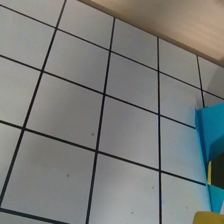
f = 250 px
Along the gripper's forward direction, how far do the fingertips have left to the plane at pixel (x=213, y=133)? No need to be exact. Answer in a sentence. In the gripper's forward direction, the gap from the tips to the plane at pixel (x=213, y=133) measures 27 cm.
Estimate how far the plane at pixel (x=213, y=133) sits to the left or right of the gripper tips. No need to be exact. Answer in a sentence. Centering the tool tip on the plane at pixel (x=213, y=133) calls for a sideways translation of 20 cm to the right.
